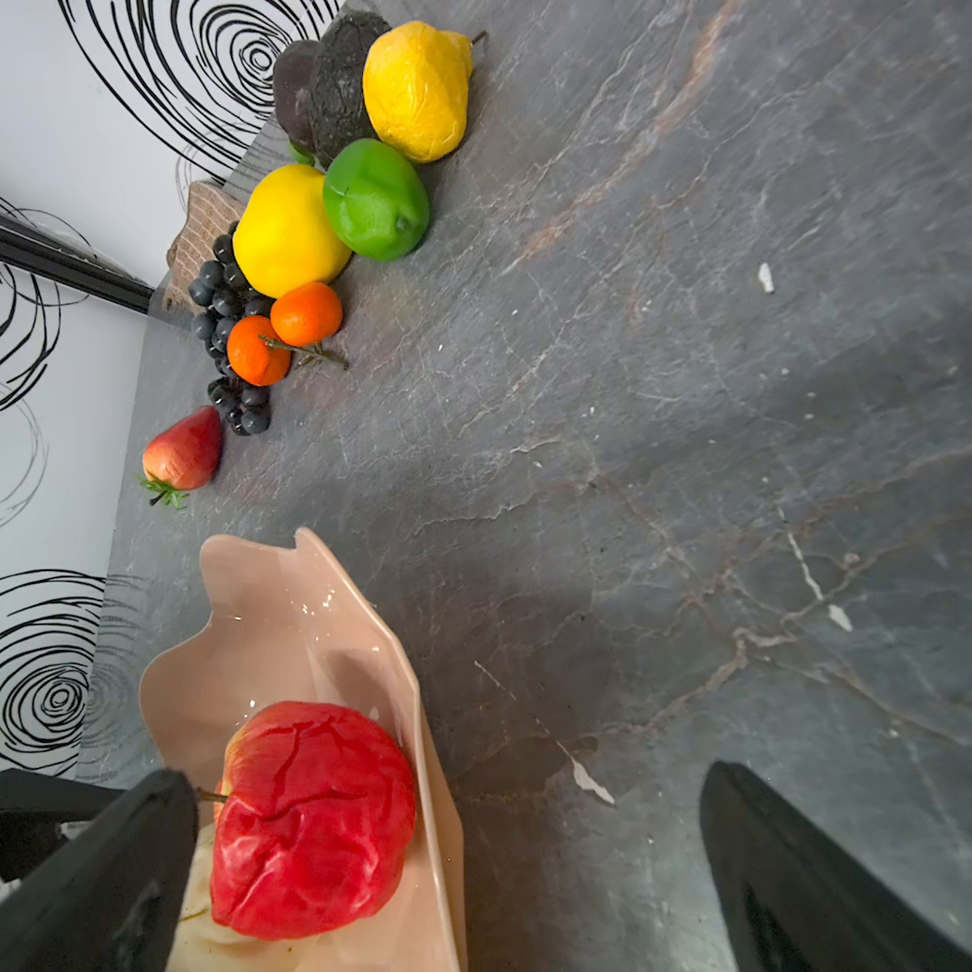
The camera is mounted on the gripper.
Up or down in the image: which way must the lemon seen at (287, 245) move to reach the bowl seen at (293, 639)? Down
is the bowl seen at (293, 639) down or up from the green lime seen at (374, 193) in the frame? Down
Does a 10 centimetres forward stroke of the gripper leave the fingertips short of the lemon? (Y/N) Y
